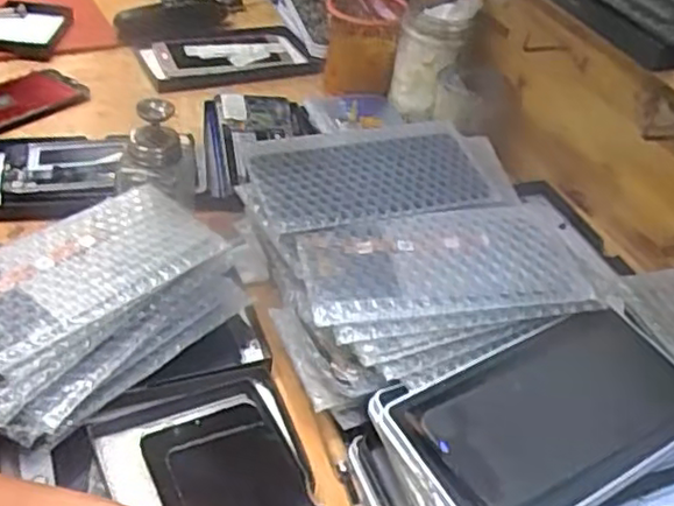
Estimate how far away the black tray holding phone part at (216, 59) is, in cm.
86.6
